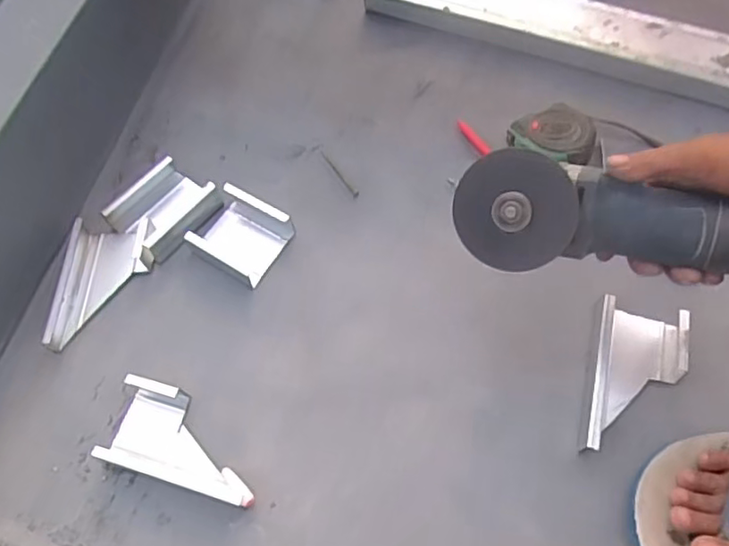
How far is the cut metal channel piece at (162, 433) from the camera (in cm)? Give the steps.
Endpoints: (93, 446), (254, 501)
True size ≈ 14.6 cm
Apparent size = √((254 - 93)² + (501 - 446)²) = 170 px
Focal length ≈ 610 px
Distance = focal length · true size / apparent size = 610 · 14.6 / 170 = 52.4 cm
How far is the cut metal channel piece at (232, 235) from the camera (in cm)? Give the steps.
Endpoints: (186, 232), (259, 284)
True size ≈ 9.1 cm
Apparent size = √((259 - 186)² + (284 - 232)²) = 90 px
Distance = focal length · true size / apparent size = 610 · 9.1 / 90 = 61.7 cm
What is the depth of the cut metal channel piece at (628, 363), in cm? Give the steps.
Endpoints: (614, 296), (593, 450)
True size ≈ 13.6 cm
Apparent size = √((614 - 593)² + (450 - 296)²) = 155 px
Distance = focal length · true size / apparent size = 610 · 13.6 / 155 = 53.5 cm
